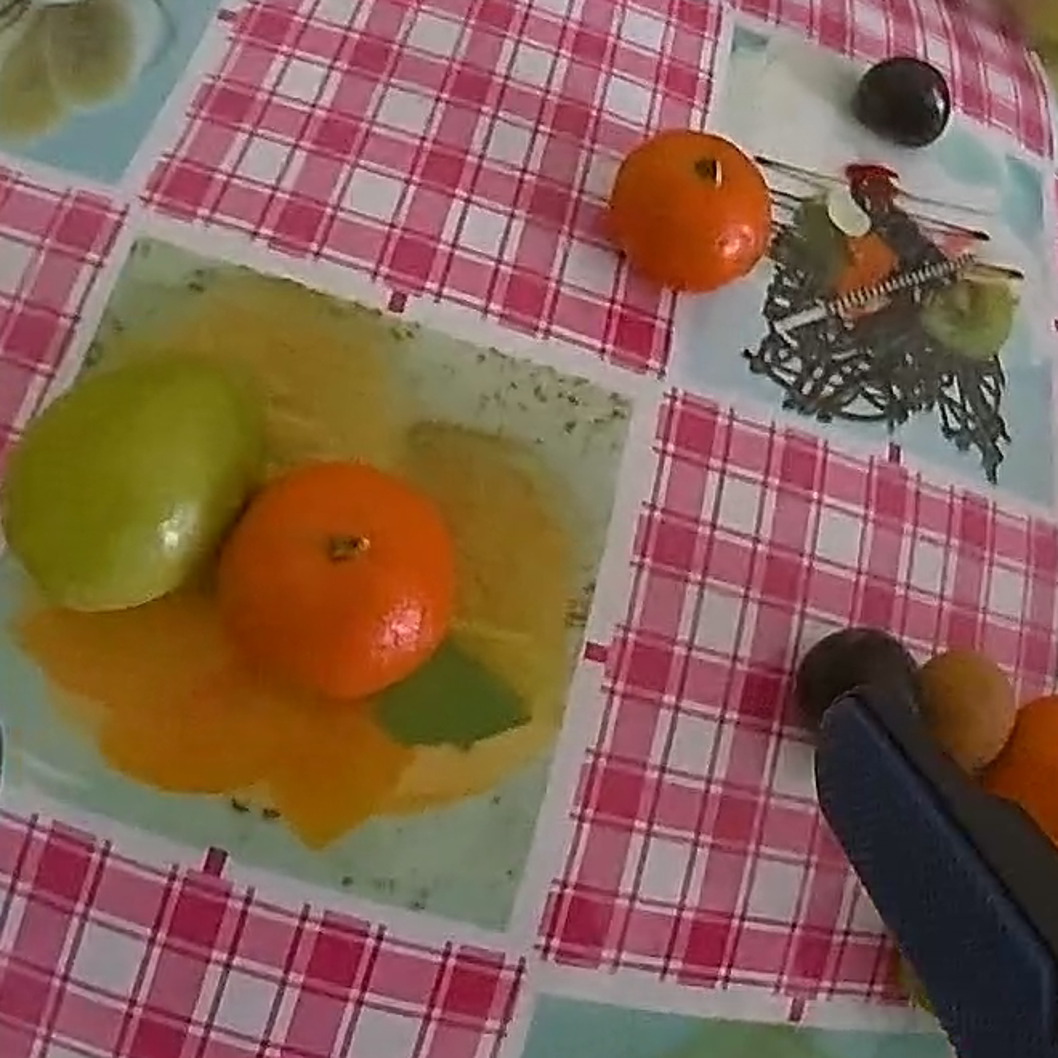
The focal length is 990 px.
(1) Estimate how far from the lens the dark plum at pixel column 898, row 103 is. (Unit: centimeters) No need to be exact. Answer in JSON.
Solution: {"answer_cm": 24}
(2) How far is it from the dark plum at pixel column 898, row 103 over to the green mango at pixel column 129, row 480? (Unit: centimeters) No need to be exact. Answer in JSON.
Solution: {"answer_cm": 22}
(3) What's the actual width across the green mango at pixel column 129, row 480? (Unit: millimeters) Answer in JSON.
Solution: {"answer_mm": 50}
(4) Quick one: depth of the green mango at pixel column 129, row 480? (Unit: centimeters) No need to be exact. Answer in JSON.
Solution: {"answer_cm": 16}
